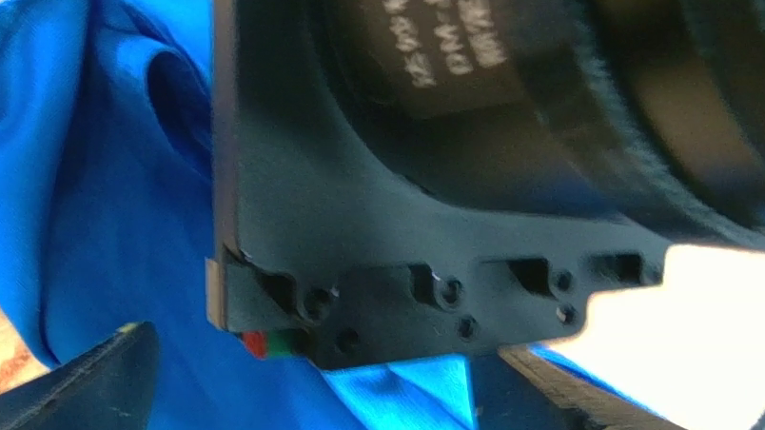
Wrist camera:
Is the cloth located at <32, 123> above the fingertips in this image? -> Yes.
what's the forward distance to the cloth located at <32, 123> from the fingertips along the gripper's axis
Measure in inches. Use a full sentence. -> Along where the gripper points, the separation between its tips and the cloth located at <32, 123> is 1.6 inches.
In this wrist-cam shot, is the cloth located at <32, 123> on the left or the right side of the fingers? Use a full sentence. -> To bring the tool in line with the cloth located at <32, 123>, nudge it left.
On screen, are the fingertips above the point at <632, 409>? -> Yes.
